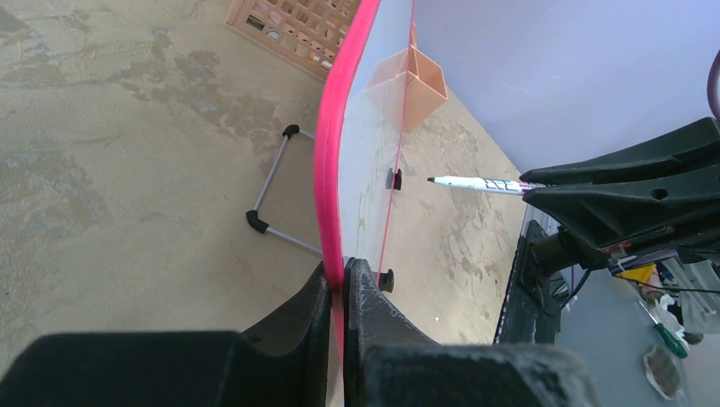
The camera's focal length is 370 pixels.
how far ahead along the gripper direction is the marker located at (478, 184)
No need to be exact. That'd be 11 cm.
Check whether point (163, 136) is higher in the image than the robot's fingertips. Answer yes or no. Yes.
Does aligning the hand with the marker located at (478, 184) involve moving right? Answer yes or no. Yes
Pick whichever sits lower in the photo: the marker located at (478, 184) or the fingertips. The fingertips are lower in the photo.
